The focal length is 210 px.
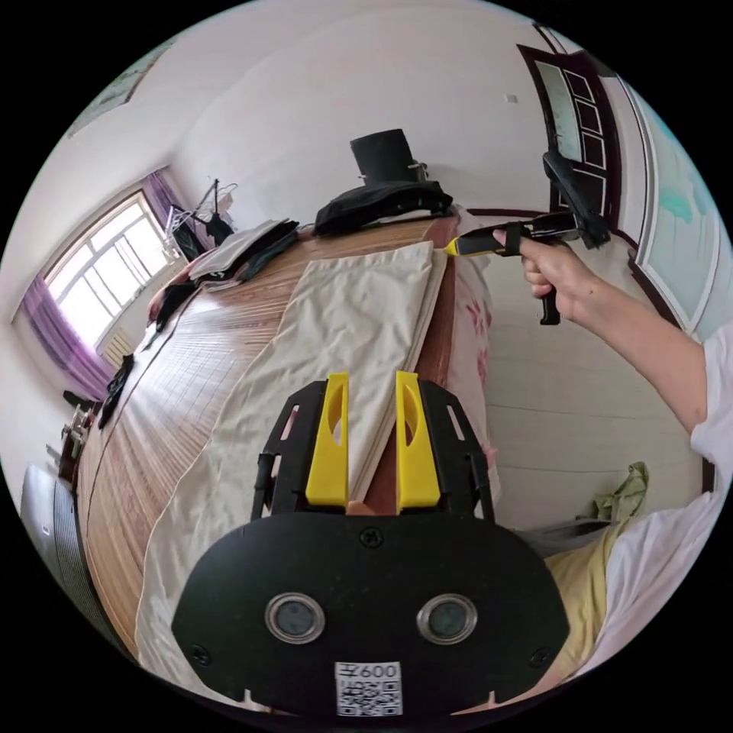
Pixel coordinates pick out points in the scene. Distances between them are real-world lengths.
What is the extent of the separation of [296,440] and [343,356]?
0.27 meters

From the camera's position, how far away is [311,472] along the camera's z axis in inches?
2.75

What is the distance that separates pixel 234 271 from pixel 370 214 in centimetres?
59.0

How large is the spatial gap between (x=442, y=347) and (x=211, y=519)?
1.492ft

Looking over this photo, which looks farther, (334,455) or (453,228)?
(453,228)

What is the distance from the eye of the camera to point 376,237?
2.044ft

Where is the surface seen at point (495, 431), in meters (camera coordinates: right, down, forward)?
(0.618, 0.280, 0.942)

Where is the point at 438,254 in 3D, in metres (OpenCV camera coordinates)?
(0.147, -0.258, 0.414)

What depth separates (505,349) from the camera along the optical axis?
1186 millimetres

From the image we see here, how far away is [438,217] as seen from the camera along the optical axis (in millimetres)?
613

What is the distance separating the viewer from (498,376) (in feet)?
3.61

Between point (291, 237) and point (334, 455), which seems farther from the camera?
point (291, 237)

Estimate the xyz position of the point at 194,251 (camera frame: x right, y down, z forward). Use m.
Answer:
(-2.373, -1.645, 2.043)

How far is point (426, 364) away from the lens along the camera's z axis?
305 millimetres

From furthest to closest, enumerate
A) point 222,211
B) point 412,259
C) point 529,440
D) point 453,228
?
point 222,211 > point 529,440 > point 453,228 > point 412,259

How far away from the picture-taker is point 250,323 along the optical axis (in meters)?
0.54

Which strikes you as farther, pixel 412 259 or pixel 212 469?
pixel 412 259

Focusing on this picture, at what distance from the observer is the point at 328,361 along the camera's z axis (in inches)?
13.76

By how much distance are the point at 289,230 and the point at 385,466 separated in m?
1.13

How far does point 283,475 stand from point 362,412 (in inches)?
8.19

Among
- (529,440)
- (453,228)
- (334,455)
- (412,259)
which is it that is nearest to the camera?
(334,455)

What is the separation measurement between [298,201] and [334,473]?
3.36 m

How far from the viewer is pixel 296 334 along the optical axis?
1.383 feet
